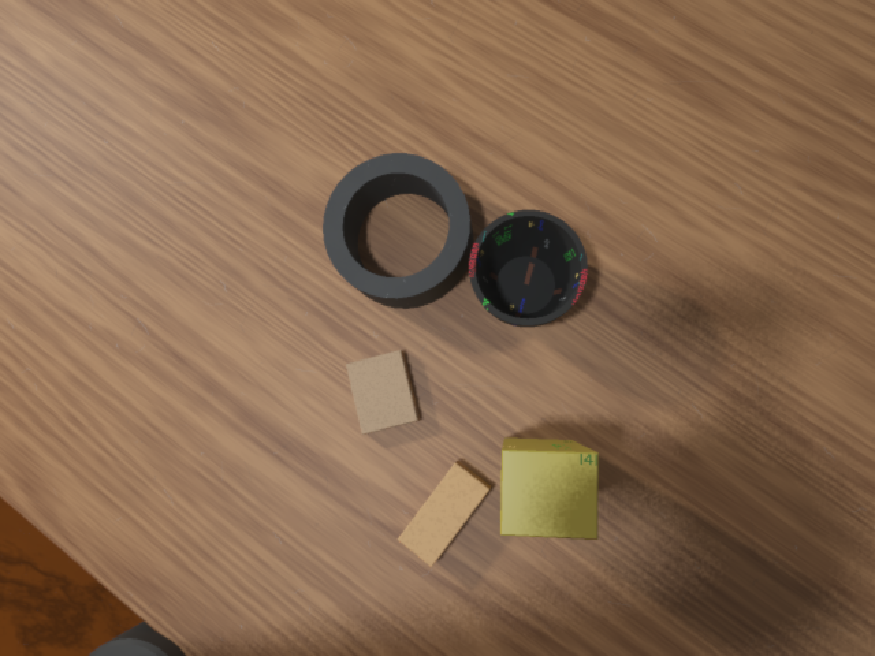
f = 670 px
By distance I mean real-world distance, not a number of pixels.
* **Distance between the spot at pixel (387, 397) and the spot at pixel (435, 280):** 3.7 inches
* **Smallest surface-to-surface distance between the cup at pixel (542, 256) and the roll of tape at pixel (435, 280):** 0.3 inches
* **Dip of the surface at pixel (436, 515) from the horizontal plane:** 0°
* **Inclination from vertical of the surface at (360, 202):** 0°
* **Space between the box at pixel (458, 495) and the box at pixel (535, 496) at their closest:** 0.4 inches
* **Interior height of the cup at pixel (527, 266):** 2.5 inches
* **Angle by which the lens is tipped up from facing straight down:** 9°
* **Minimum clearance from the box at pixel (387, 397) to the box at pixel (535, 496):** 2.5 inches
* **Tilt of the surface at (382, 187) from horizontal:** 90°
